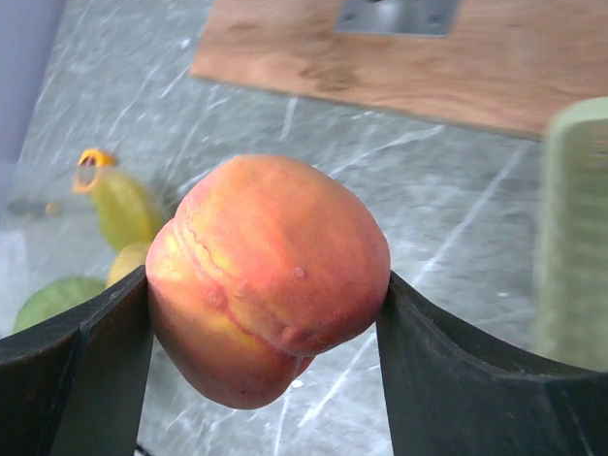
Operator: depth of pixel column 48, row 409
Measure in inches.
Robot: Approximately 2.8 in
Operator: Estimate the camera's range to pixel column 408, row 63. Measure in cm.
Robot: Approximately 32.9 cm
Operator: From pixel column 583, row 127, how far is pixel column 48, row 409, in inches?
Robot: Approximately 9.4 in
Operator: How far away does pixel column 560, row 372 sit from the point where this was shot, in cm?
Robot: Approximately 6.6 cm
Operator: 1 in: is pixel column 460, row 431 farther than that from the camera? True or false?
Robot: True
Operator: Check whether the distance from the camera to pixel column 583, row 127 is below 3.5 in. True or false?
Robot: False
